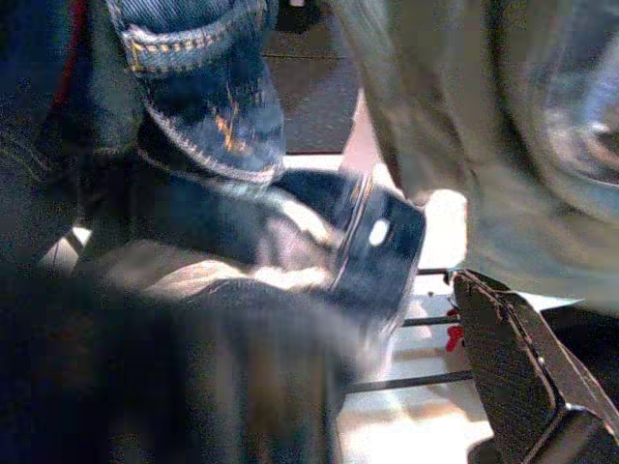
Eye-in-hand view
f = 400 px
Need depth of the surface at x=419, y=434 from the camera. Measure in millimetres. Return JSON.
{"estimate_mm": 763}
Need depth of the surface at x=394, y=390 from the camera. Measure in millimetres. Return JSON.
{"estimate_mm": 812}
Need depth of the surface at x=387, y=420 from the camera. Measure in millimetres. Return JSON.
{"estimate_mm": 768}
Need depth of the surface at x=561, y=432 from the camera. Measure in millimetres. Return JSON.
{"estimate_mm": 65}
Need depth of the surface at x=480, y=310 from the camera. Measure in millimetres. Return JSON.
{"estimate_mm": 94}
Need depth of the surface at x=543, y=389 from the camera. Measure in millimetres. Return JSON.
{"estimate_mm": 69}
